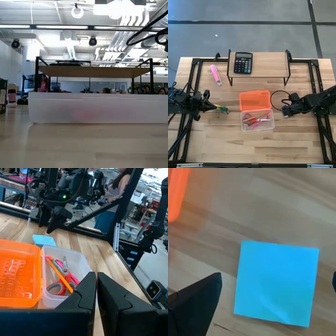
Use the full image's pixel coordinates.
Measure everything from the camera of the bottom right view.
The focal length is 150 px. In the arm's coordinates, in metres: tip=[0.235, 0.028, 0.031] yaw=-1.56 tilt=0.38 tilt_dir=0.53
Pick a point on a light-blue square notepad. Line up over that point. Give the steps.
Light-blue square notepad: at (276, 282)
Where the gripper would land: (284, 269)
Offset right in the picture ≈ -0.007 m
Offset up in the picture ≈ -0.013 m
Picture right, in the arm's axes = (cos(yaw), sin(yaw)) = (cos(-1.56), sin(-1.56)) = (0.011, -1.000)
Picture up, in the arm's axes = (-sin(yaw), cos(yaw)) = (1.000, 0.011)
Move = offset right · picture right + offset up · picture up = -0.007 · (0.011, -1.000) + (-0.013) · (1.000, 0.011) = (-0.013, 0.007) m
New position = tip + move = (0.235, 0.028) + (-0.013, 0.007) = (0.222, 0.035) m
Distance to move = √((-0.013)² + 0.007²) = 0.015 m
Already lined up (within 0.02 m)? 0.015 < 0.02, so yes
